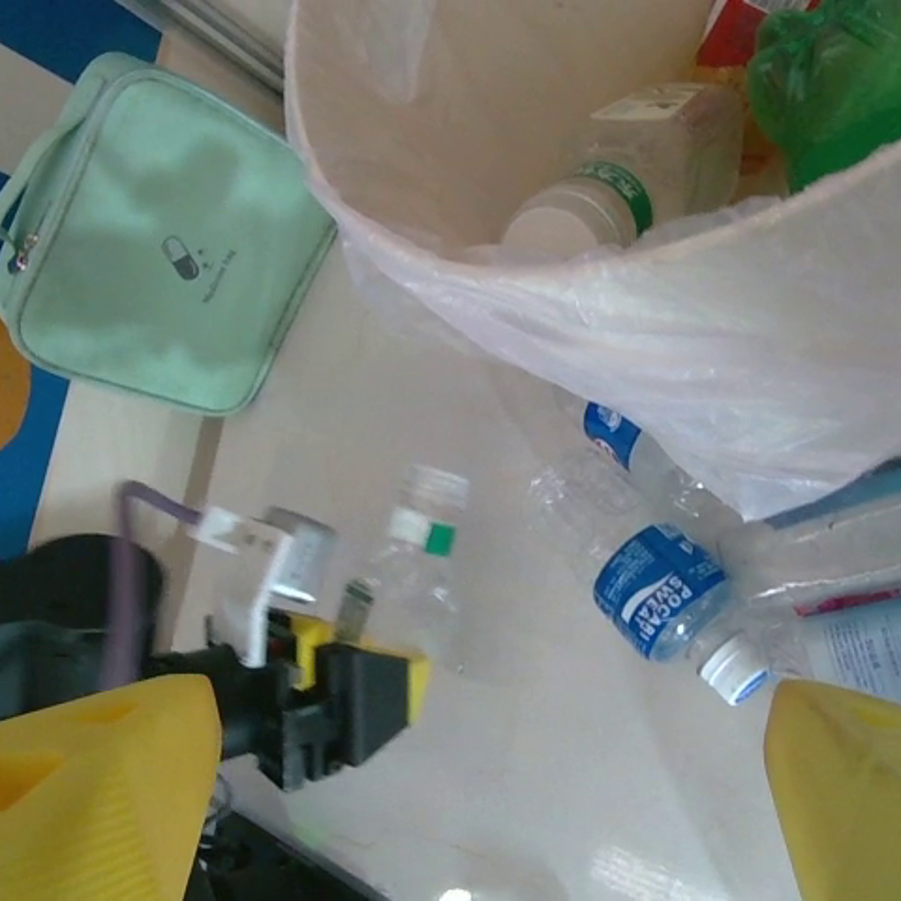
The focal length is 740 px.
The white-capped bottle at pixel (656, 154) sits 24cm from the gripper's fingertips.
For the arm to point straight at the bin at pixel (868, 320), its up/down shift in the gripper's own frame is 3cm up.
In the photo, the white cap at pixel (734, 671) is found to the right of the gripper.
To line the gripper up with the bin, it needs to move 7cm right.
The fingertips would draw level with the white cap at pixel (734, 671) after a forward move of 20cm.
